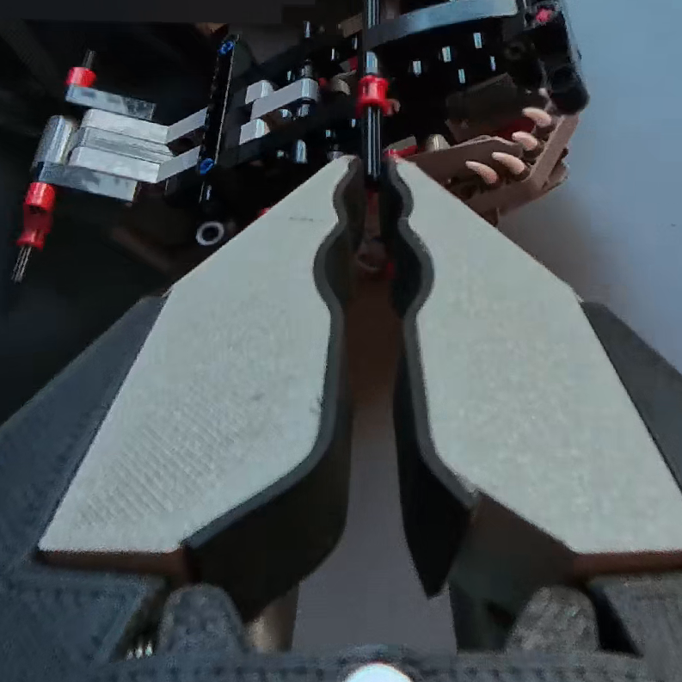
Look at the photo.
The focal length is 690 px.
Q: Checking: how far is the point at x=524, y=552 from my camera right now, in centimetres? Tell me briefly.
A: Maybe 6.9 centimetres.
Q: Depth estimate for the point at x=106, y=243, please. (Unit: centimetres) Tell me briefly.
A: I'd estimate 23.6 centimetres.
Q: How far is the point at x=286, y=326 from me, looking through this camera, in centimetres? Tell me briefly.
A: Close to 9.2 centimetres.
Q: Need depth of the point at x=652, y=420 from the camera. (Unit: centimetres) Tell me briefly.
A: 7.9 centimetres or so.
